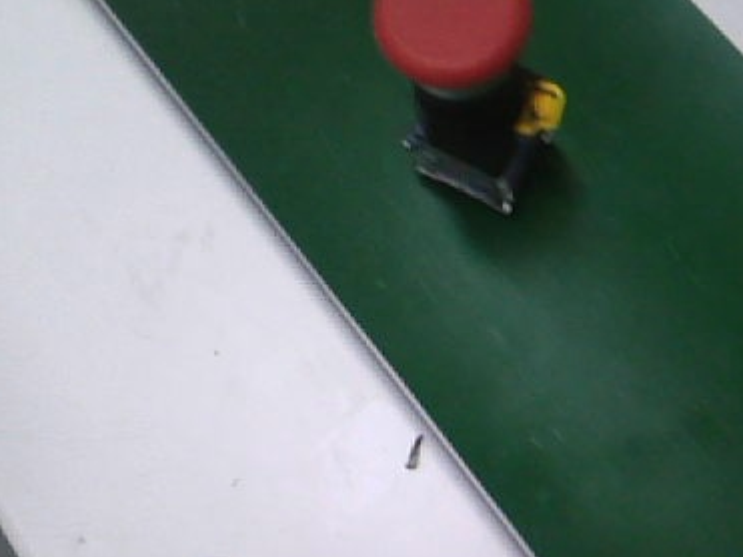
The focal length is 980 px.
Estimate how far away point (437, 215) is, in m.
0.30
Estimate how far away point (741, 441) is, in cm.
27.9
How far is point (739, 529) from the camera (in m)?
0.27
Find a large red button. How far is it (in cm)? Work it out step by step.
Pixel: (451, 5)
Opposite edges: (375, 15), (531, 15)
Apparent size = 531 - 375 = 156 px
Real size ≈ 3.7 cm
Distance from the camera = focal length * real size / apparent size = 980 * 3.7 / 156 = 23.2 cm
